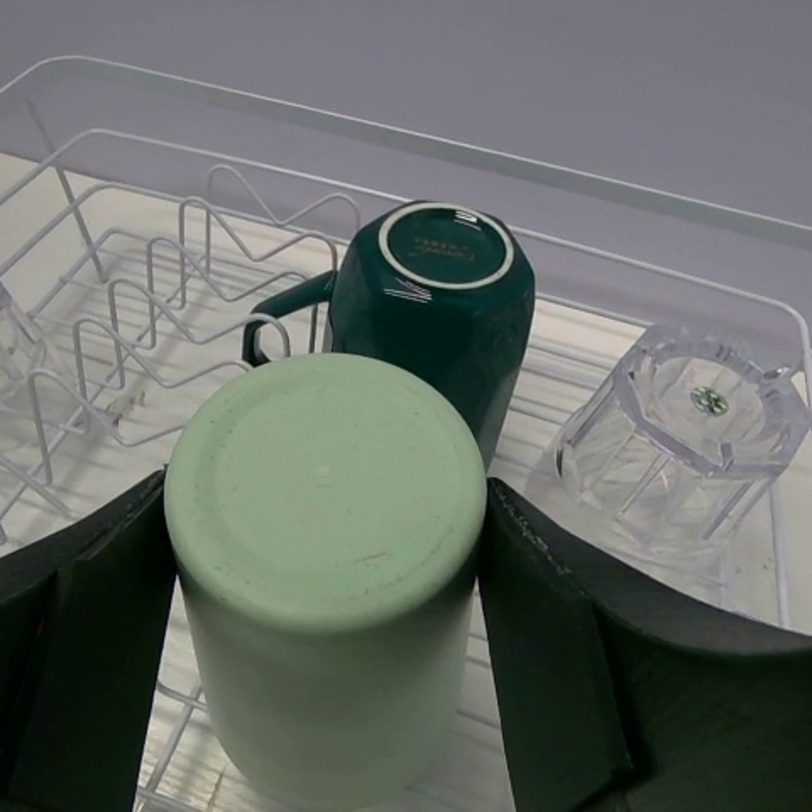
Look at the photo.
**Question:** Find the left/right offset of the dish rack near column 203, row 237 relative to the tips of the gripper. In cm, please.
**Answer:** Left: 9.9 centimeters.

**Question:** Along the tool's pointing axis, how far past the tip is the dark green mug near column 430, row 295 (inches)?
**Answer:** 3.2 inches.

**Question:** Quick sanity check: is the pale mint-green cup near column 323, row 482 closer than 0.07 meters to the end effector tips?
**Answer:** Yes.

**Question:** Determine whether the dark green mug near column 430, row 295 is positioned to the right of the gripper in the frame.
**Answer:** Yes.

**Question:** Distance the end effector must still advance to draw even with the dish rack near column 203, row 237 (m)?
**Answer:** 0.281 meters.

